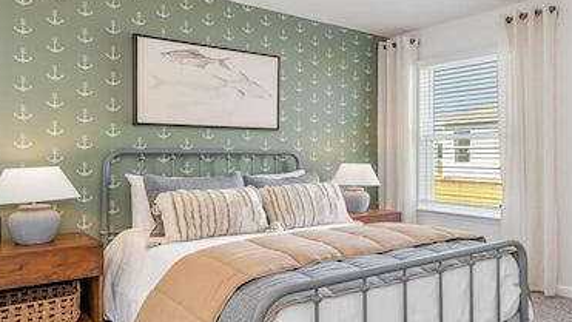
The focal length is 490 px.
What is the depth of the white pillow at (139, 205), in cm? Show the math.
Edge pixels: (136, 174), (143, 230)
Actual span ~ 38.0 cm
Span in the image = sqrt((143 - 136)**2 + (230 - 174)**2) = 56 px
Distance from the camera = focal length * actual span / span in the image = 490 * 38.0 / 56 = 332.5 cm
